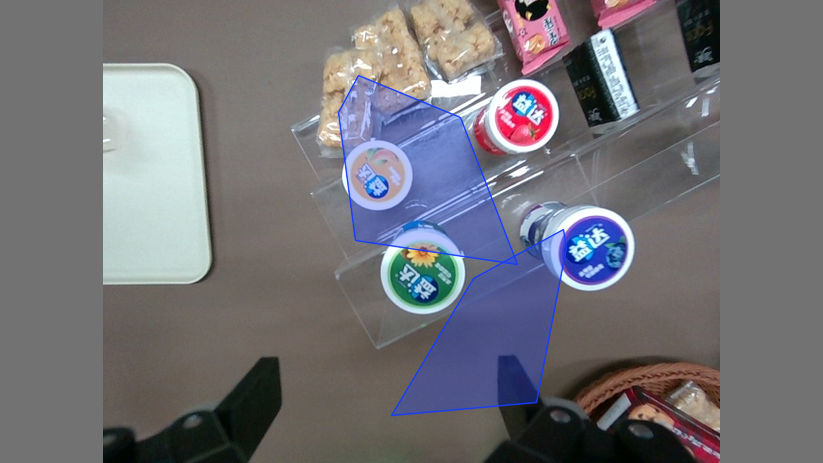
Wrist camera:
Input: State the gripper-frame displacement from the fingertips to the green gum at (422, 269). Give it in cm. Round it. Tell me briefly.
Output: Estimate: 1 centimeter to the right, 2 centimeters up and 8 centimeters forward.
